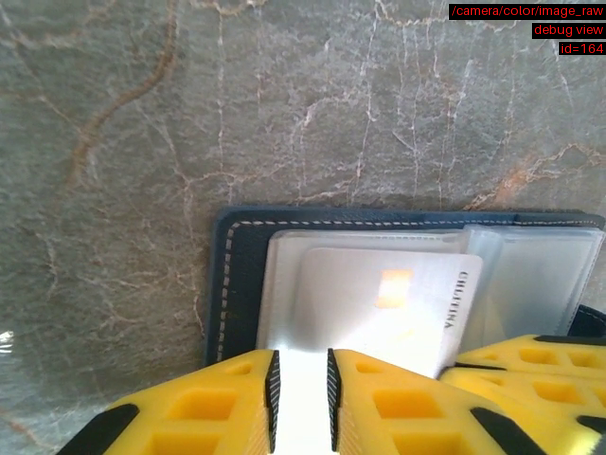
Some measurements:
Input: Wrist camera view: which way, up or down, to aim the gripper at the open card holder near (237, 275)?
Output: up
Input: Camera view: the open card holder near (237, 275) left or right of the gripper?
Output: left
